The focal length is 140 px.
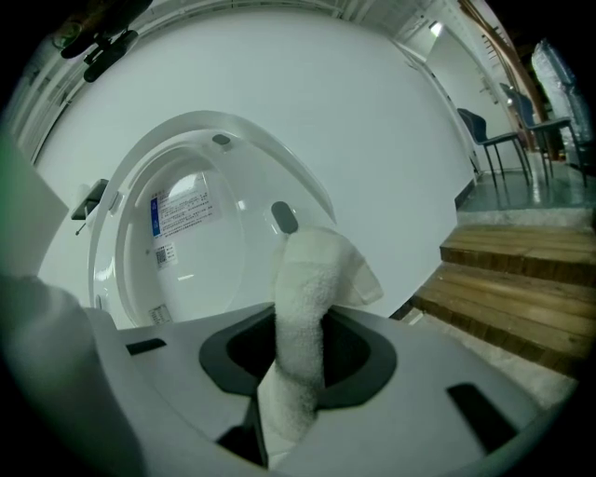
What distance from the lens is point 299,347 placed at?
7.8 centimetres

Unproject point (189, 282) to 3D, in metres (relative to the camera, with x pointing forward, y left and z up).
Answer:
(0.191, 0.180, -0.079)

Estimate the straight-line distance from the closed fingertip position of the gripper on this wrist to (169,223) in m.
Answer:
0.258

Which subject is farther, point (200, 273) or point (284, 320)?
point (200, 273)

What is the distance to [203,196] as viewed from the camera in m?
0.223

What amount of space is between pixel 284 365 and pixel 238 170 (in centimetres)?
23.3

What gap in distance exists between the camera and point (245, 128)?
0.224 meters

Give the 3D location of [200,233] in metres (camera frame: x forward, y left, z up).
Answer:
(0.211, 0.167, 0.003)

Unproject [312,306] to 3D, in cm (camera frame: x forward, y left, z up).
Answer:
(8.4, -0.9, -4.6)

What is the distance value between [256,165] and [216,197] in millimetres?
95

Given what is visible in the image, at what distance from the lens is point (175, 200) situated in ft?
0.696

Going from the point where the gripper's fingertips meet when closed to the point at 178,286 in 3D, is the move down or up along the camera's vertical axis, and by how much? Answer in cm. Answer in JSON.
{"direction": "down", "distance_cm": 3.3}

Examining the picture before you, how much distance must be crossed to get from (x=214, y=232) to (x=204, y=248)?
0.032 m

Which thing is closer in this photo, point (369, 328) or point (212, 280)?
point (369, 328)

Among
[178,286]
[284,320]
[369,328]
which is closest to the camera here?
[369,328]

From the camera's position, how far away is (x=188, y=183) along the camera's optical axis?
0.222 m

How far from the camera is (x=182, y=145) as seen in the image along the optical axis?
0.613ft

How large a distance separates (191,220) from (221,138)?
5.83 inches

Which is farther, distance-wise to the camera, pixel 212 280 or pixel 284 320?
pixel 212 280

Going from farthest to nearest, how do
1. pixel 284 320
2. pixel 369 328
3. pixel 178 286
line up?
pixel 178 286 → pixel 284 320 → pixel 369 328

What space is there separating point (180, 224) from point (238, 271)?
5.45 inches

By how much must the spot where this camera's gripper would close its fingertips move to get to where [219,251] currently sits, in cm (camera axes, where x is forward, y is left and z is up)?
(10.4, 12.2, 2.7)

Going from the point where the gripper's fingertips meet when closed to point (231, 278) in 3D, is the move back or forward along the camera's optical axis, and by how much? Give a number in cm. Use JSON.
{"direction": "forward", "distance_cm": 9.9}

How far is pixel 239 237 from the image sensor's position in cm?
21.9

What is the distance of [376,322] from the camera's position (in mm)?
67

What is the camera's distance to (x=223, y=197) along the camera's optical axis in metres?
0.227

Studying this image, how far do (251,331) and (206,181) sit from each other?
270 mm
